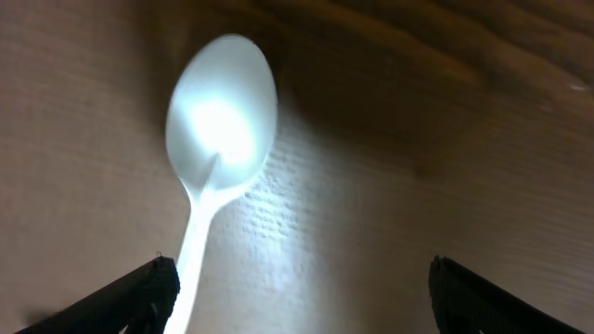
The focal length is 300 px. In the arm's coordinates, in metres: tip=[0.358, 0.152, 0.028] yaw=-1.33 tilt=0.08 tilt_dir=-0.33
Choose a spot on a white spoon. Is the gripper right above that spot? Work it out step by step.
White spoon: pixel (221, 117)
Going straight down, the gripper lands at: (293, 208)
Gap right in the image ≈ -0.024 m
Gap up in the image ≈ 0.043 m
Image right, in the arm's axes = (cos(yaw), sin(yaw)) = (cos(-1.33), sin(-1.33)) = (0.238, -0.971)
Image up, in the arm's axes = (-sin(yaw), cos(yaw)) = (0.971, 0.238)
Move = gap right × image right + gap up × image up = -0.024 × (0.238, -0.971) + 0.043 × (0.971, 0.238) = (0.036, 0.034) m
Target = tip + move = (0.358, 0.152) + (0.036, 0.034) = (0.394, 0.186) m
Length of the move = √(0.036² + 0.034²) = 0.050 m
Lined up (within 0.02 m)? 0.050 ≥ 0.02, so no
